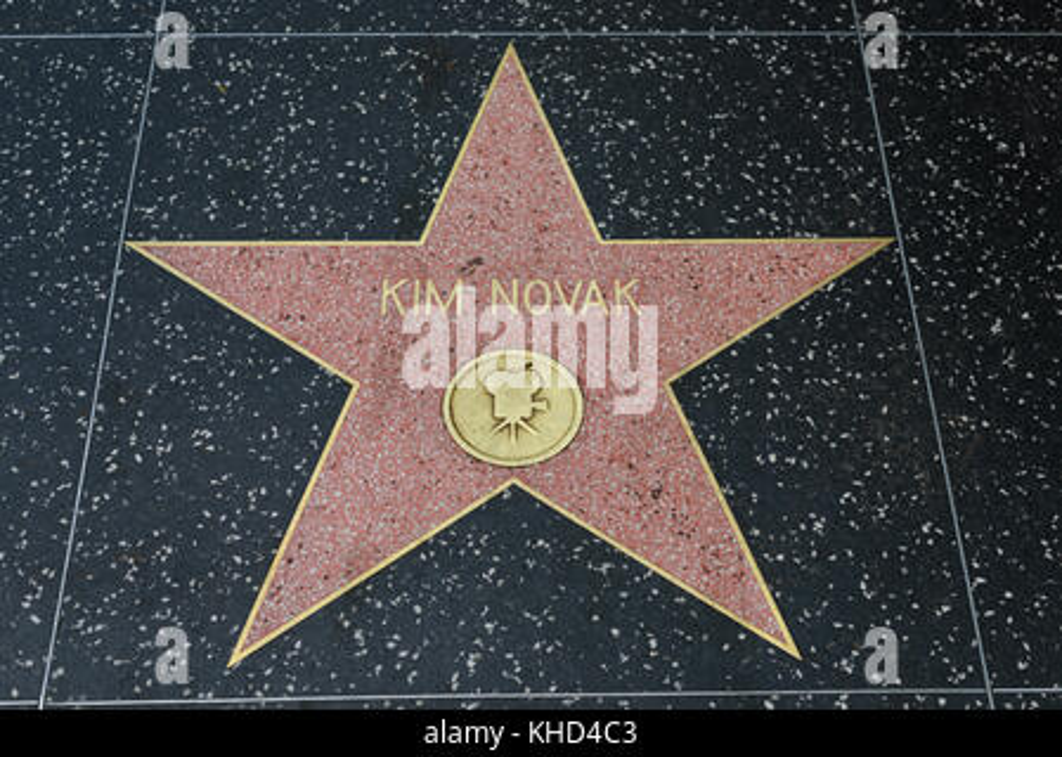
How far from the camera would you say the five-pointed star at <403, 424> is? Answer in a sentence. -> It's about 1.62 meters away.
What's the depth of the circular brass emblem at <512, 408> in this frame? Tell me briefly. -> Close to 1.62 meters.
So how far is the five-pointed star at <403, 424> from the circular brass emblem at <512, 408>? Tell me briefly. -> Close to 0.12 meters.
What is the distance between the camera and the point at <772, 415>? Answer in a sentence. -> I'd say 1.63 meters.
